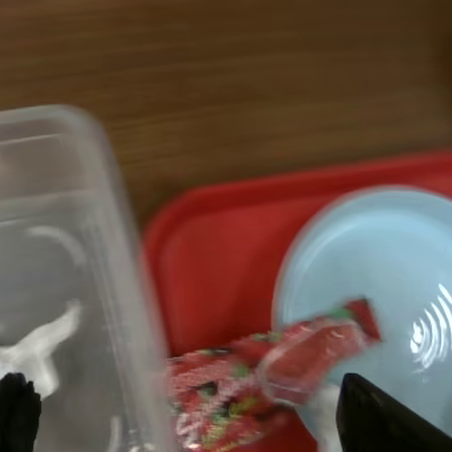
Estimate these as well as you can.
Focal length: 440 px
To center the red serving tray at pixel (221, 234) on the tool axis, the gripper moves 2 cm right and 5 cm down.
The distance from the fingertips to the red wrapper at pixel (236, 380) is 14 cm.
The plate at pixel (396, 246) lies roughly 24 cm from the fingertips.
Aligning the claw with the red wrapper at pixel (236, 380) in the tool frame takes 3 cm right and 9 cm down.
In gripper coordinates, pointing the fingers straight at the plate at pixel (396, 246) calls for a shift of 14 cm right and 6 cm down.
